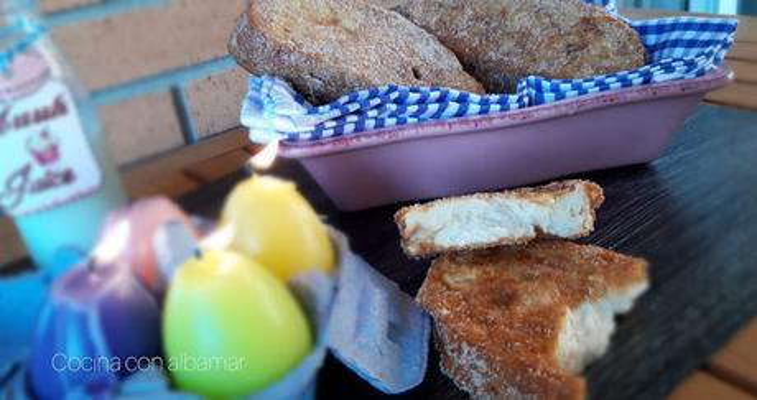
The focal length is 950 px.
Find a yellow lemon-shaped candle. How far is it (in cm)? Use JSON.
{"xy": [277, 227], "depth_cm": 35.9}
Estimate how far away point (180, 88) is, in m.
0.321
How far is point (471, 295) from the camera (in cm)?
45.2
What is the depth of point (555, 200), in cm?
48.5
